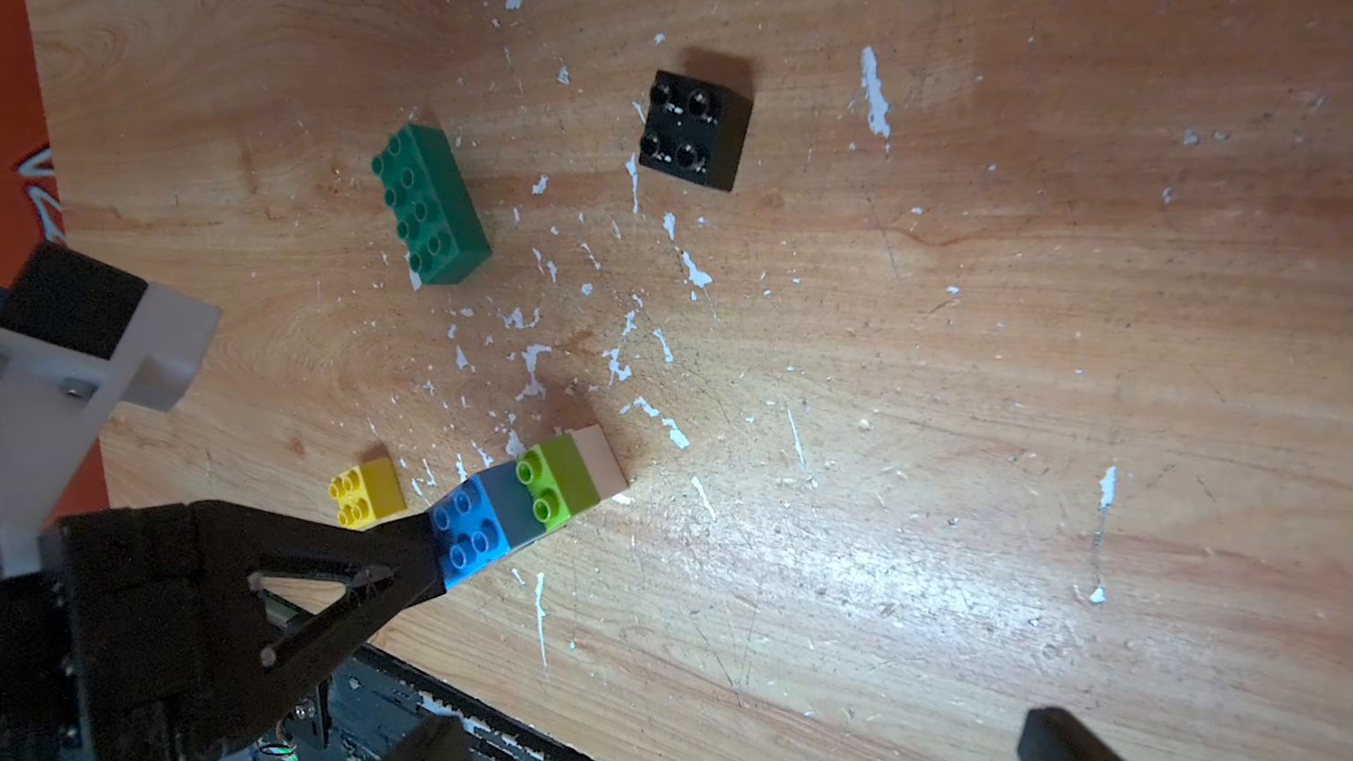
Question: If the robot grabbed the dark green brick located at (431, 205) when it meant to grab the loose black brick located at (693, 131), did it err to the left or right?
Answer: left

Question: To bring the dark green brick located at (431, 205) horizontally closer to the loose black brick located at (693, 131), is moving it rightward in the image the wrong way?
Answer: no

